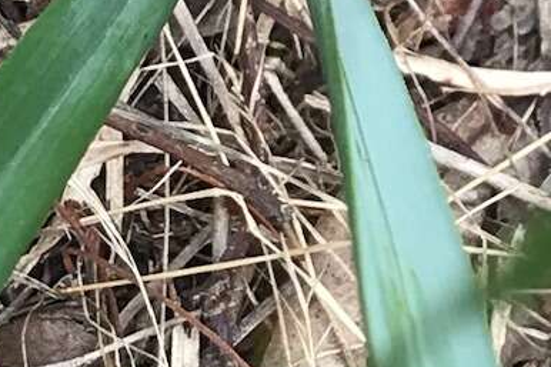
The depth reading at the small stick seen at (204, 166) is 15.8 inches.
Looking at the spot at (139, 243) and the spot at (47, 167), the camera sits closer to the spot at (47, 167).
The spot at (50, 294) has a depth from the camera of 15.8 inches.
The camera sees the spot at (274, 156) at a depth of 16.5 inches.
